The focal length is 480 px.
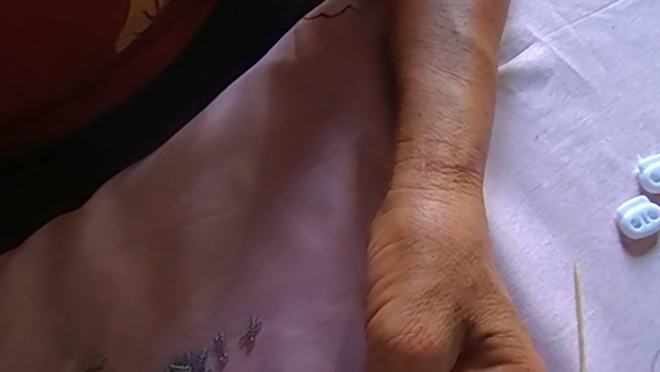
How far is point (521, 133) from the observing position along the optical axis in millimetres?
244

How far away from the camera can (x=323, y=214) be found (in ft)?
0.791

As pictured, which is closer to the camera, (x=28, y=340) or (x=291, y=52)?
(x=28, y=340)

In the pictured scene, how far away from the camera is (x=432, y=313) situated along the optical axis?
0.474 ft

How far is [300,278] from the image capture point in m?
0.233

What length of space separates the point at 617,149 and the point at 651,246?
0.053 m

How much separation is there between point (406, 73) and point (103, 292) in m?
0.174

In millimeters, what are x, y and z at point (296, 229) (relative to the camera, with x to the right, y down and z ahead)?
(-16, 22, 239)

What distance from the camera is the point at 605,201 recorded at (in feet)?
0.748

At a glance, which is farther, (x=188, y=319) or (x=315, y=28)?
(x=315, y=28)

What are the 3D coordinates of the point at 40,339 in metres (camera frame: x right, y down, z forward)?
(-0.131, 0.071, 0.236)

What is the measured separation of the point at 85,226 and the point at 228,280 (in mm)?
77

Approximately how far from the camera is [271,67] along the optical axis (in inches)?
10.75

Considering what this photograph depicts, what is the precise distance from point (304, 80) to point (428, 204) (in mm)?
131

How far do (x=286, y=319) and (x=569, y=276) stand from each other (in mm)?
139

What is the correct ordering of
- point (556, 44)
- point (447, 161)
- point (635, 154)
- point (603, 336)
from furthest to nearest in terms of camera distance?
point (556, 44) > point (635, 154) > point (603, 336) > point (447, 161)

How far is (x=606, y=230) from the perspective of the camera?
0.731ft

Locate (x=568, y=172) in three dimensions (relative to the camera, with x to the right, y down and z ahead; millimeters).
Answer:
(124, -7, 235)

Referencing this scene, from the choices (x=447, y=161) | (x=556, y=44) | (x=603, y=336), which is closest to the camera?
(x=447, y=161)

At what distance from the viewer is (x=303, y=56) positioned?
271 mm

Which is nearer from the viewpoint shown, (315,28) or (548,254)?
(548,254)

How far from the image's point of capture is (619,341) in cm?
20.6

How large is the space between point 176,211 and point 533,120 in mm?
190
